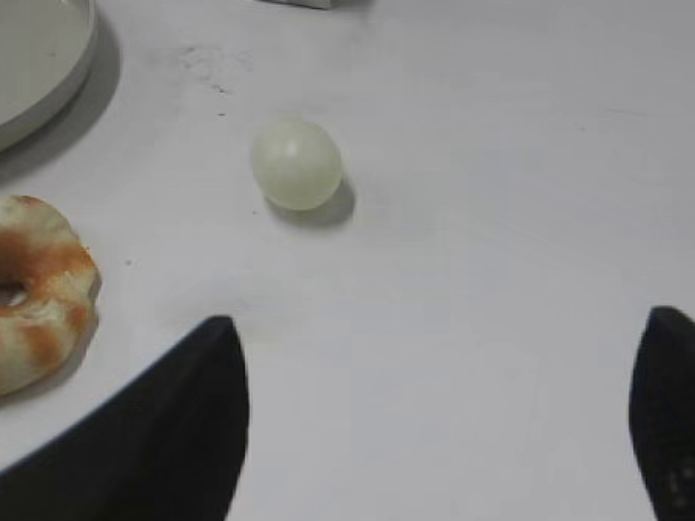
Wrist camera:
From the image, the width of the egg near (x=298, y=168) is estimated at 45 millimeters.
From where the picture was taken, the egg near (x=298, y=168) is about 380 millimeters away.
